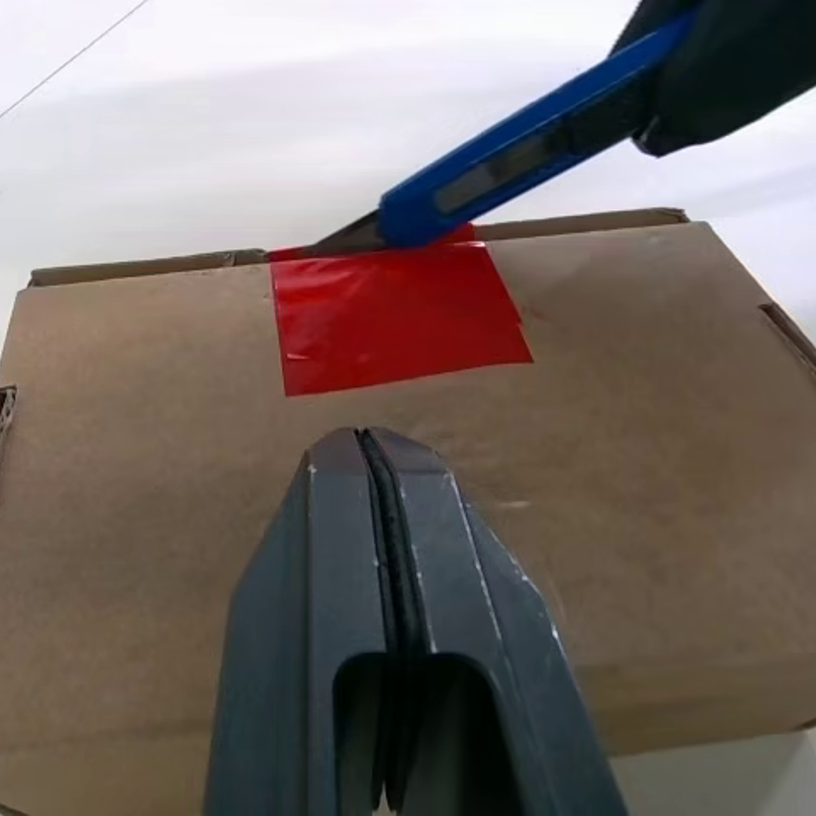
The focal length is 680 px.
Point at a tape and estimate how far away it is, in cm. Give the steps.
Location: (393, 318)
Opposite edges: (278, 330), (510, 299)
Size in the image = √((510 − 278)² + (330 − 299)²) = 234 px
Real size ≈ 4.6 cm
Depth = focal length × real size ÷ size in the image = 680 × 4.6 ÷ 234 = 13.4 cm
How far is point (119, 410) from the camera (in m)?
0.121
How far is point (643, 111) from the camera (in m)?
0.138
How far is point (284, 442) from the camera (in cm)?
11.4
